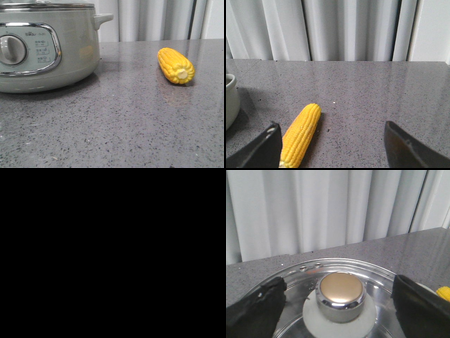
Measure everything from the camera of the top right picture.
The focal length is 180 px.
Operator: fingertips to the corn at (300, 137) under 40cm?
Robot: Yes
